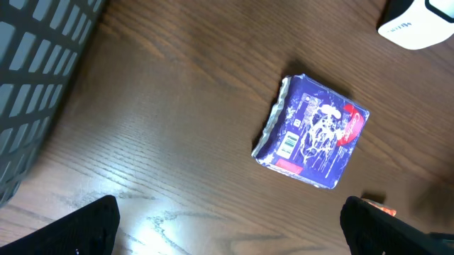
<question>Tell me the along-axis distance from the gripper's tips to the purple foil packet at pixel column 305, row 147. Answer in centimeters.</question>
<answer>18.9 cm</answer>
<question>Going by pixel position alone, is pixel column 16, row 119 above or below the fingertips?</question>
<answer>above</answer>
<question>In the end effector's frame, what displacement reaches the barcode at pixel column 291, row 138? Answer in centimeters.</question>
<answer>right by 8.1 cm, down by 7.0 cm and forward by 18.9 cm</answer>
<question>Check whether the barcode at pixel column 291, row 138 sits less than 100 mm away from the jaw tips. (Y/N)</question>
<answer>N</answer>
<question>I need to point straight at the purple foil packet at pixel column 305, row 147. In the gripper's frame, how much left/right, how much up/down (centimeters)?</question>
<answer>right by 10.1 cm and down by 8.4 cm</answer>
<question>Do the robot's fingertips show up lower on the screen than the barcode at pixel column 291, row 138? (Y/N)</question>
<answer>Y</answer>
